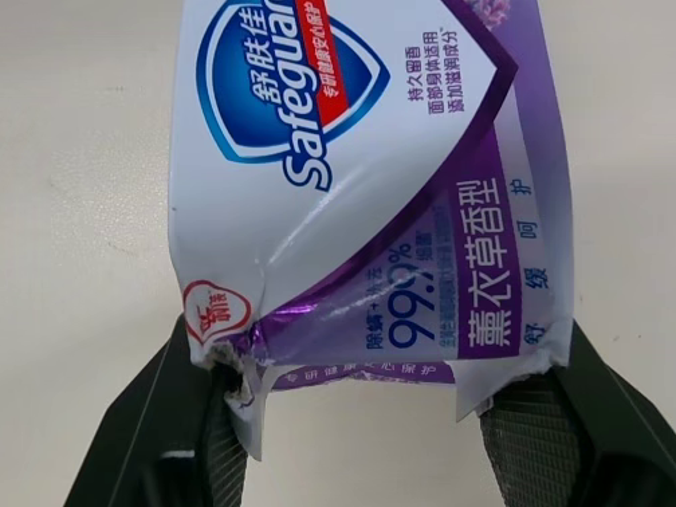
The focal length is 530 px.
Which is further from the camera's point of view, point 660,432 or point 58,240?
point 58,240

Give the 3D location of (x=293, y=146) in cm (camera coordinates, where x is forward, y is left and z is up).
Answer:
(7.5, 0.7, 1.5)

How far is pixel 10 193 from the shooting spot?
136mm

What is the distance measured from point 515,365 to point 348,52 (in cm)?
5.4

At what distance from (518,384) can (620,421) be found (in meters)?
0.014

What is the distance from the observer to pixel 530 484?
0.074 m

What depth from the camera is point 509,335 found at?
6.7 centimetres

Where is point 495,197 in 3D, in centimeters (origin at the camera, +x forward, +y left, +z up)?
(7.2, -2.1, 0.7)

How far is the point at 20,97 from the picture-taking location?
0.140 metres

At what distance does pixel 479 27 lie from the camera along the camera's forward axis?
87 mm

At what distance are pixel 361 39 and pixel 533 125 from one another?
0.031 metres

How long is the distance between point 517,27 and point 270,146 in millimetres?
47

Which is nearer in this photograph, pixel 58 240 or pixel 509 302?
pixel 509 302

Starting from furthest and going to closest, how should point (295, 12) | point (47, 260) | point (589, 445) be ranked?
point (47, 260)
point (295, 12)
point (589, 445)

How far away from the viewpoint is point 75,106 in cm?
14.1

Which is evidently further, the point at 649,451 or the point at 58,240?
the point at 58,240

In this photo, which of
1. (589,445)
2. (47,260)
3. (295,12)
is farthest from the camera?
(47,260)

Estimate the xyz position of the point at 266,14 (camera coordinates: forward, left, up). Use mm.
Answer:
(87, 12, 40)

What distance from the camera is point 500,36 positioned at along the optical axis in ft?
0.284

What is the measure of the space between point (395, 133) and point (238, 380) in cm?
4.1

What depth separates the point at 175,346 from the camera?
74 millimetres

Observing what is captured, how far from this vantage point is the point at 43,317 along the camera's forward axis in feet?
0.439
